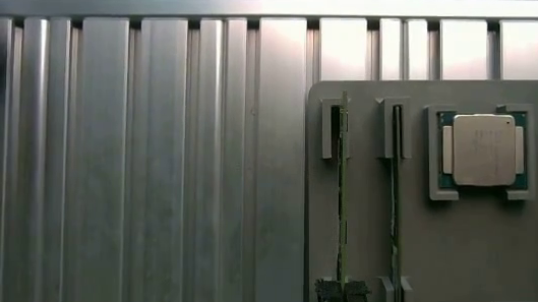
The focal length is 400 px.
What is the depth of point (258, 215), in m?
0.259
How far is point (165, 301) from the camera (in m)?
0.259
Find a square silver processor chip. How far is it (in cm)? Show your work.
Pixel: (482, 137)
Edge pixels: (484, 114), (484, 185)
Span in pixels = 185 - 114 = 71 px
Real span ~ 4.2 cm
Depth = focal length * real span / span in pixels = 400 * 4.2 / 71 = 23.7 cm
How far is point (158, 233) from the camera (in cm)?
26.1
